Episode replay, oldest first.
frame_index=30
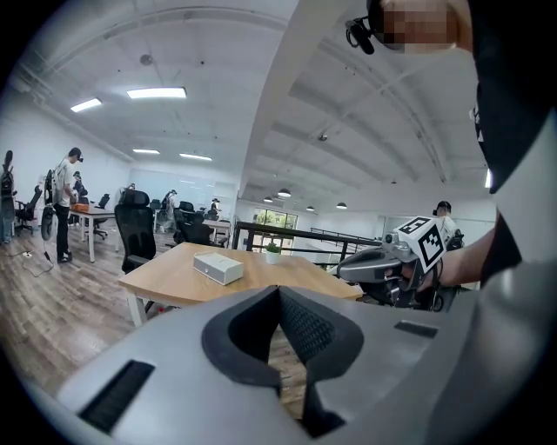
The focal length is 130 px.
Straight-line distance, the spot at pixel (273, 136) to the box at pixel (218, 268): 4.62 m.
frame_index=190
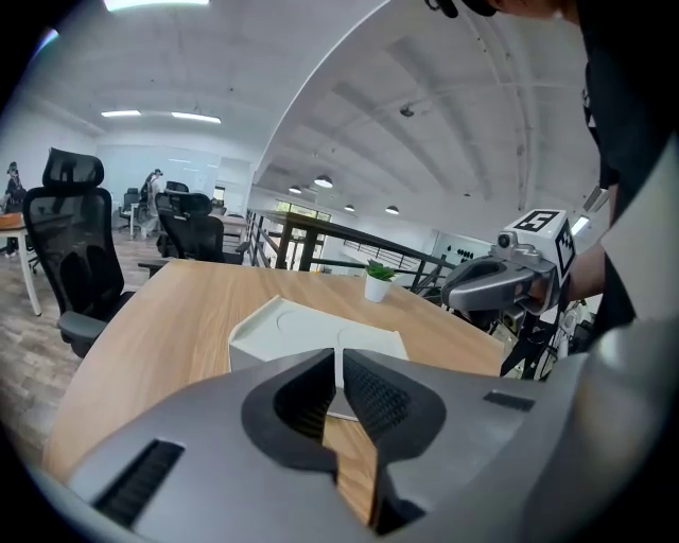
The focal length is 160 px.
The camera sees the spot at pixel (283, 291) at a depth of 0.52 m.
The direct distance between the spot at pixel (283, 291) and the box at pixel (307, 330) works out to 0.30 m.
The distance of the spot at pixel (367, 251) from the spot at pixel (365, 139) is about 4.23 m.
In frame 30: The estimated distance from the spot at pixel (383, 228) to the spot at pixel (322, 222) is 3.30 m.
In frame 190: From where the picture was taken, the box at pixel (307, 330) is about 0.25 m away.
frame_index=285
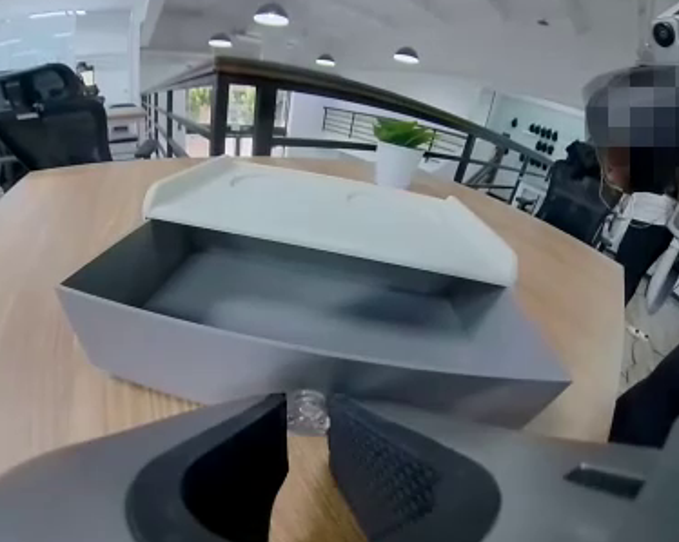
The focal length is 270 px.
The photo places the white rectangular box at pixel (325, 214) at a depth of 0.20 m.
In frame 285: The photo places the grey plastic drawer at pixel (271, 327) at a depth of 0.18 m.
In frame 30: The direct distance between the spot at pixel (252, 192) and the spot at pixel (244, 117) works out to 3.82 m.
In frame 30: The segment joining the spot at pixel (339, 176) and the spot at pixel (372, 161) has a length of 1.92 m.
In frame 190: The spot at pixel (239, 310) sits 0.35 m from the camera.
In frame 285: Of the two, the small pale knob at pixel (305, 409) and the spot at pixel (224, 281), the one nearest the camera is the small pale knob at pixel (305, 409).
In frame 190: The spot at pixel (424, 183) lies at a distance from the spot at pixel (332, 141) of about 3.81 m.
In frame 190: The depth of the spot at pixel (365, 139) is 3.87 m.
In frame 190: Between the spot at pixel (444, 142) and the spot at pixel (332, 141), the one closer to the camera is the spot at pixel (444, 142).
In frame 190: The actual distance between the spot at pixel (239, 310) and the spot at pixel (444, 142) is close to 5.11 m.
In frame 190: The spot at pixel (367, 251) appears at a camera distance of 6.88 m.
